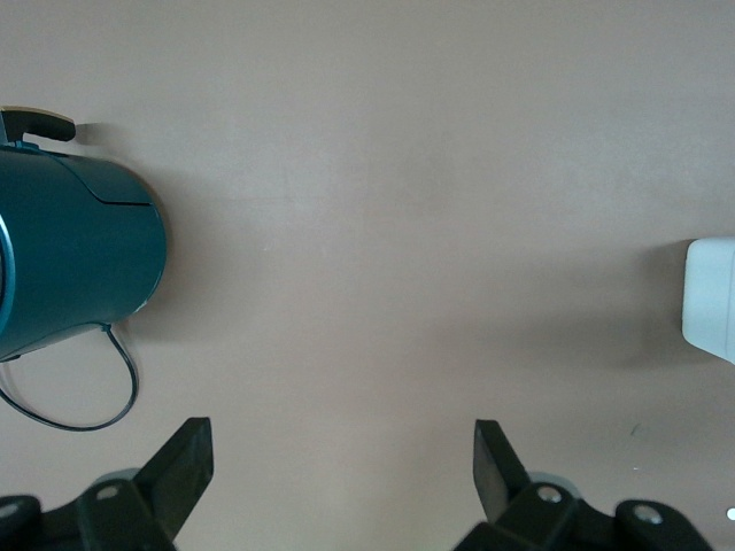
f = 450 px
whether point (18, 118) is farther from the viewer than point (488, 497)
Yes.
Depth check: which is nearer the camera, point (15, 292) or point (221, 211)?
point (15, 292)
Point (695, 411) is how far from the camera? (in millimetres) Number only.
609
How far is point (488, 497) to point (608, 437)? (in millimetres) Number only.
595
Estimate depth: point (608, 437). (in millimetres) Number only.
622
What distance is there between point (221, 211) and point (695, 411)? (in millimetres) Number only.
710
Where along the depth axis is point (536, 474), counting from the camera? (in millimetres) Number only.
634
